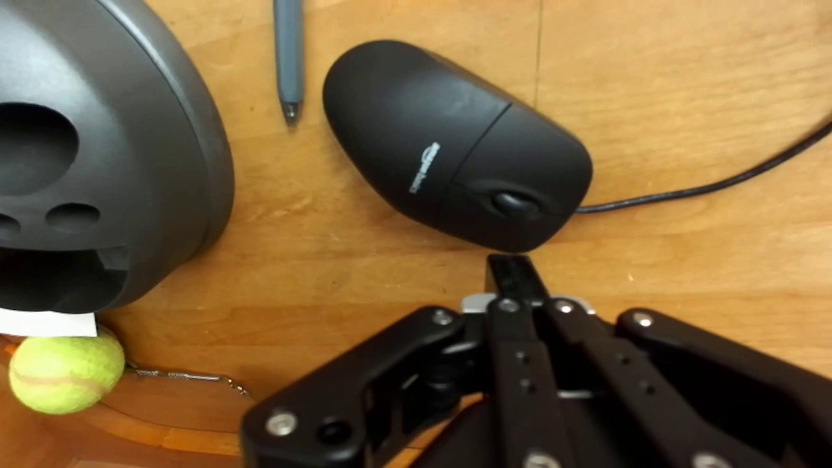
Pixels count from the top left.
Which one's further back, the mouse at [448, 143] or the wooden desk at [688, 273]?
the wooden desk

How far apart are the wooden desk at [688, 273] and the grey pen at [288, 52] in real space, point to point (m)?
approx. 0.183 meters

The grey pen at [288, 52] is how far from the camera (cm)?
approx. 18.1 centimeters

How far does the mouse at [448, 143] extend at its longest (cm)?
approx. 10.4 centimeters

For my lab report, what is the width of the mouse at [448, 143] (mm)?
approx. 57 millimeters

